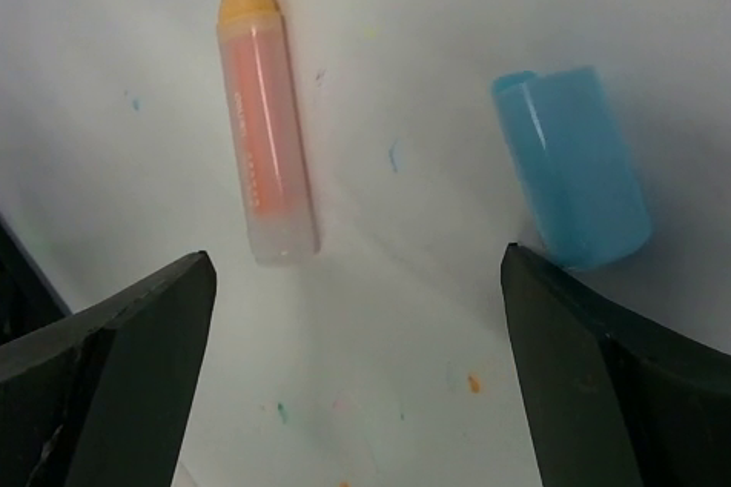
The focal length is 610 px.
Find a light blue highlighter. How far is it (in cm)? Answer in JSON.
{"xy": [562, 134], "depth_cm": 12.7}
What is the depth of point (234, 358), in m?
0.229
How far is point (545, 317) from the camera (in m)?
0.114
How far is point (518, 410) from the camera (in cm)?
15.5
